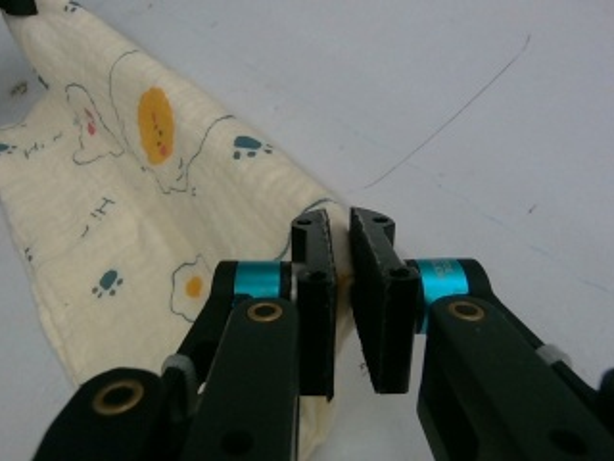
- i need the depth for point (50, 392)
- 18 cm.
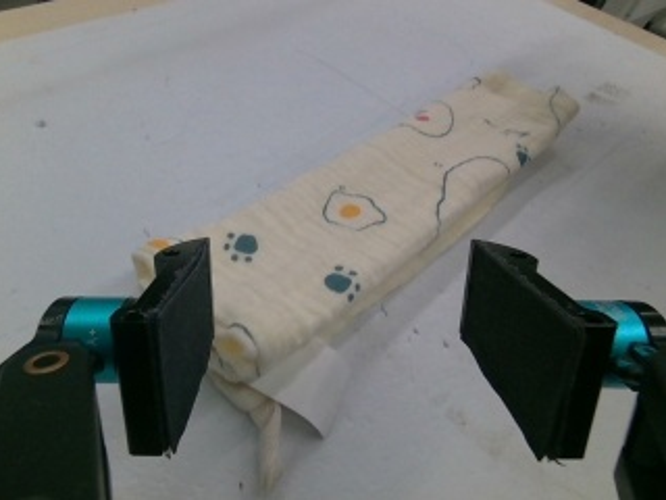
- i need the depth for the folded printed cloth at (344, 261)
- 19 cm.
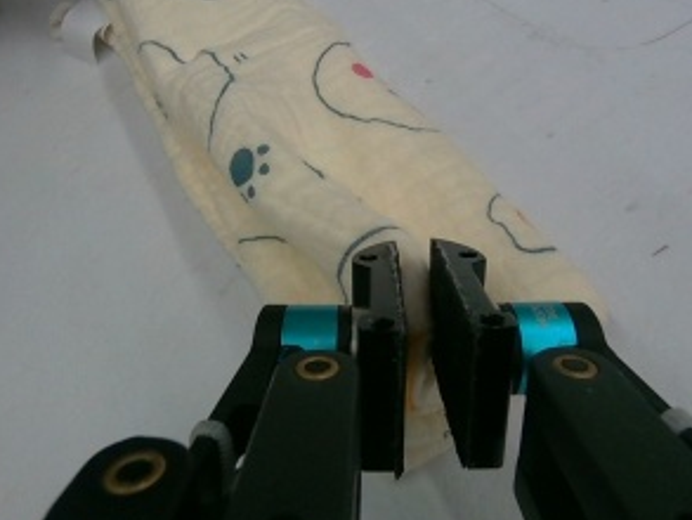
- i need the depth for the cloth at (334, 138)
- 17 cm.
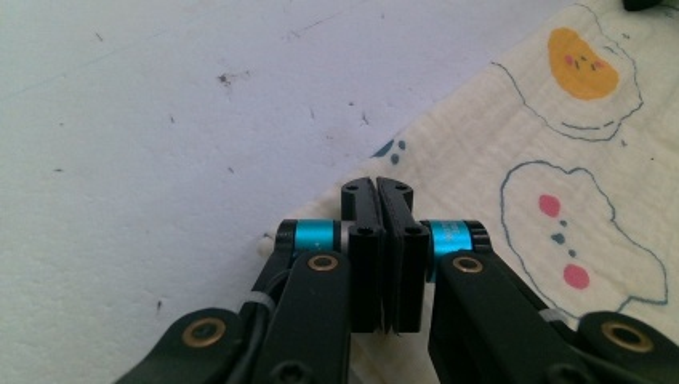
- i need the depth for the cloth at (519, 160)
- 14 cm.
